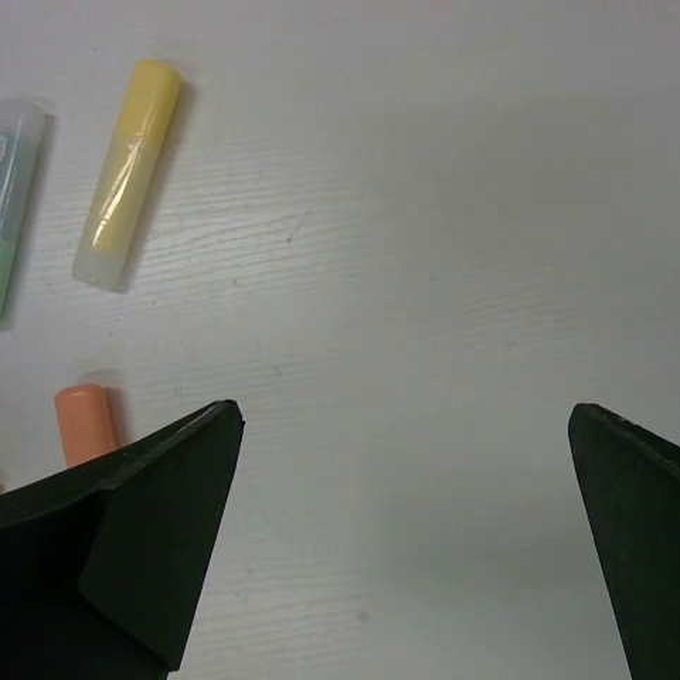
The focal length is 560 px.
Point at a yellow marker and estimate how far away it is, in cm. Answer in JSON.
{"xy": [125, 172], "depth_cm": 27.6}
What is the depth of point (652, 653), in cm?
9.9
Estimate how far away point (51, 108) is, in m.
0.292
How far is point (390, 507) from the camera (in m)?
0.280
